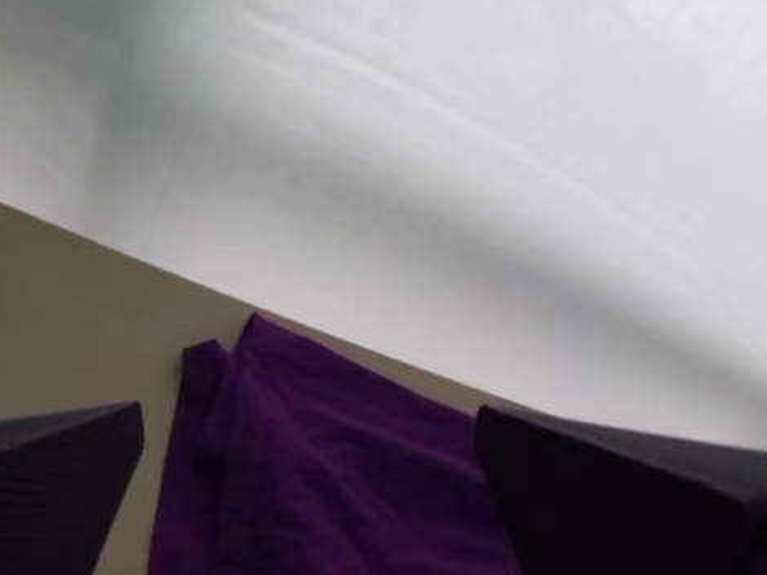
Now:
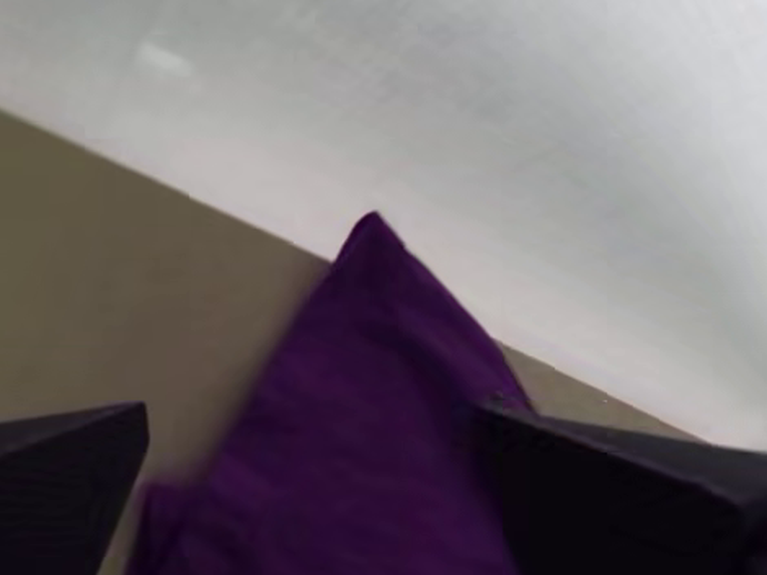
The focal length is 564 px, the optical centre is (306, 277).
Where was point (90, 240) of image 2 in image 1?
[153, 300]
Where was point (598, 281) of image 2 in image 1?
[447, 311]
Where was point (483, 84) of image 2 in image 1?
[324, 203]
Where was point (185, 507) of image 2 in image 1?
[204, 410]
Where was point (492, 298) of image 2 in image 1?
[385, 337]
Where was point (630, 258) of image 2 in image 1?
[457, 288]
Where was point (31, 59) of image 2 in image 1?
[116, 222]
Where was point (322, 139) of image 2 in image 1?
[260, 249]
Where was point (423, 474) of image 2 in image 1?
[335, 406]
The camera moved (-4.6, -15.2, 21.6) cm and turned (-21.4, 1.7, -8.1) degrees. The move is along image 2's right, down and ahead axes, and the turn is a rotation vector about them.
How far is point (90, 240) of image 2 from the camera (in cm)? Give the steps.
Match in image 1: (153, 300)
Lens distortion: too large to triangulate
Depth: about 21.0 cm
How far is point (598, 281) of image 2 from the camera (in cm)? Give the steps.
Match in image 1: (447, 311)
Lens distortion: too large to triangulate
Depth: about 30.9 cm
